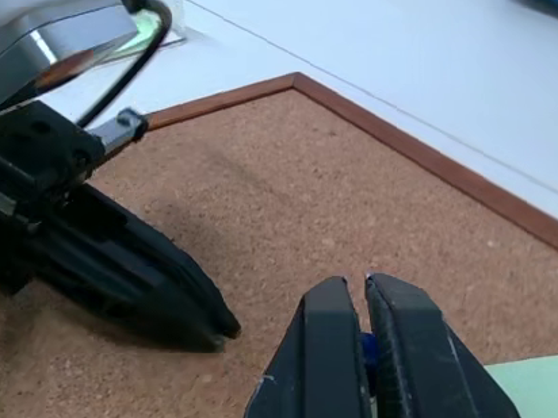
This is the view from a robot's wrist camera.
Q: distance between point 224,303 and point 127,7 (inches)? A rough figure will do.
Approximately 4 inches.

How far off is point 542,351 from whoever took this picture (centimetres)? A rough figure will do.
Approximately 19 centimetres.

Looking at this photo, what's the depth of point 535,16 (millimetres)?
Approximately 522 millimetres.

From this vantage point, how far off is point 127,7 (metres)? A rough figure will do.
Approximately 0.15 metres.

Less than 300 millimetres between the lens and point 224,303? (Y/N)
Y.

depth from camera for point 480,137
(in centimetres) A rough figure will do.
Approximately 34 centimetres.

